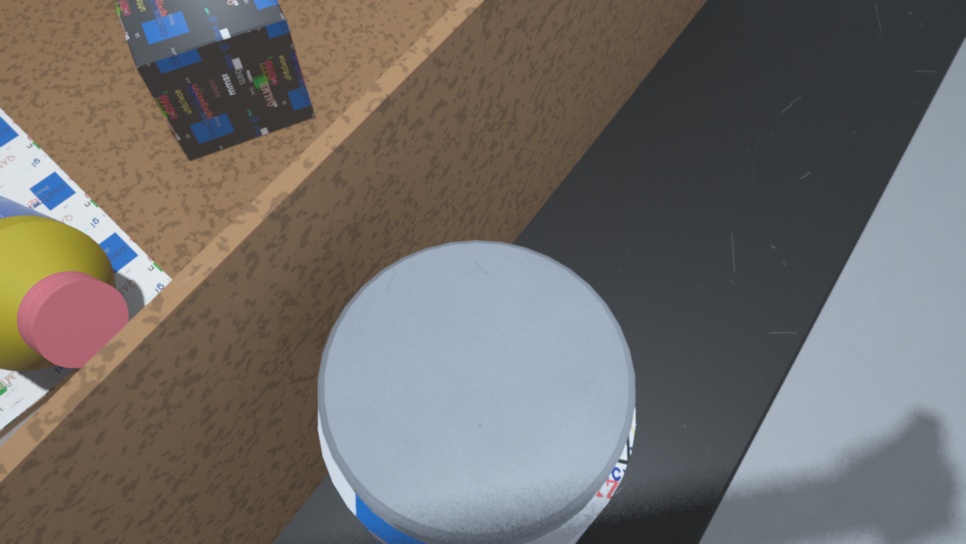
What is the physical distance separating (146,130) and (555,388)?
309 millimetres

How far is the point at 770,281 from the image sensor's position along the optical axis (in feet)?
1.16

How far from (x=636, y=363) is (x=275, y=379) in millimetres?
175

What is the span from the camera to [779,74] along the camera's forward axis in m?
0.42

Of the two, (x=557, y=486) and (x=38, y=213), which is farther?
(x=38, y=213)

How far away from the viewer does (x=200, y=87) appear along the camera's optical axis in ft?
1.13

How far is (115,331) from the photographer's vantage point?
25.1 cm

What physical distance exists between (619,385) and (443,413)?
0.04 metres

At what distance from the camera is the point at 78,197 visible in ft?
1.16

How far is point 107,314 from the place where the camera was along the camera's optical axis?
9.73 inches

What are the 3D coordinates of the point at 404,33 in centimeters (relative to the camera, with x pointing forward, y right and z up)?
(42.6, -4.6, 13.8)

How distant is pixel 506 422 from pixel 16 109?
1.192 feet

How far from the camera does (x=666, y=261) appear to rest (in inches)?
14.13

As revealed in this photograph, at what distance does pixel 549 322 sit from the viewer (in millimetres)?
186

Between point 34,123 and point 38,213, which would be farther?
point 34,123

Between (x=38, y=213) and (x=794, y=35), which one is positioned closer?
(x=38, y=213)

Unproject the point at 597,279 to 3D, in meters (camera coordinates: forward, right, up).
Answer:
(0.354, 0.055, -0.003)
